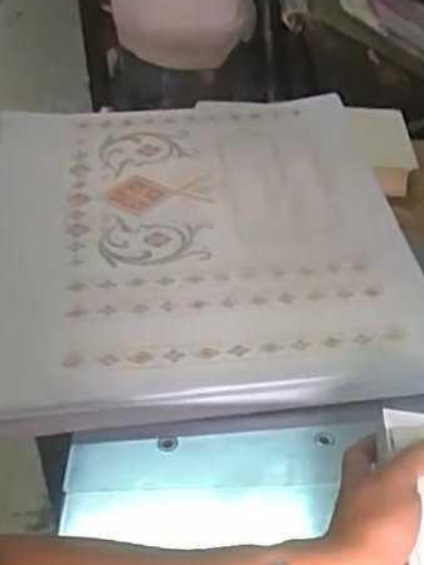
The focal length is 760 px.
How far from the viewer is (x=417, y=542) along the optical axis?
18.56 inches

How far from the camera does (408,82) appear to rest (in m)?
1.382

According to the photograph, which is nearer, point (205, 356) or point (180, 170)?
point (205, 356)

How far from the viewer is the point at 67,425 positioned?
25.67 inches

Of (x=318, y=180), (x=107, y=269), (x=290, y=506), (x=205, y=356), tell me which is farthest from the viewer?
(x=318, y=180)

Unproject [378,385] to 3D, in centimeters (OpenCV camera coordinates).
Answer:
(14.8, 9.1, 66.4)

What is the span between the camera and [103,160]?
0.988 m

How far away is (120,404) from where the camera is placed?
2.129ft

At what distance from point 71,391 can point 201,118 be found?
1.749 feet

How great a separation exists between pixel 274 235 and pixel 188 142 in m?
0.227

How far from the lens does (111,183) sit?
37.74 inches

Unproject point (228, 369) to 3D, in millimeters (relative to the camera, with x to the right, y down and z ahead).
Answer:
(15, 78, 681)

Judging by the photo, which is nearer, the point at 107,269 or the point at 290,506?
the point at 290,506

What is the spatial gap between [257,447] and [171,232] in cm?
31.3

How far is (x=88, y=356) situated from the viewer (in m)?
0.691

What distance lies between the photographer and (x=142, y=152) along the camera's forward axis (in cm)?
100.4

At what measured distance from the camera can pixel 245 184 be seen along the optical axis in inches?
37.01

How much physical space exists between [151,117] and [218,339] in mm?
463

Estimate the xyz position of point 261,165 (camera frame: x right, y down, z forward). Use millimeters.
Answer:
(62, -144, 971)

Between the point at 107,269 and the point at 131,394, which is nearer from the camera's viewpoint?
the point at 131,394

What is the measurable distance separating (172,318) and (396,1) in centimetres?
122.3

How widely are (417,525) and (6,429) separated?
358mm

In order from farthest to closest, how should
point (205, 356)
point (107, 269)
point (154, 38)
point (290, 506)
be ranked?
point (154, 38) → point (107, 269) → point (205, 356) → point (290, 506)
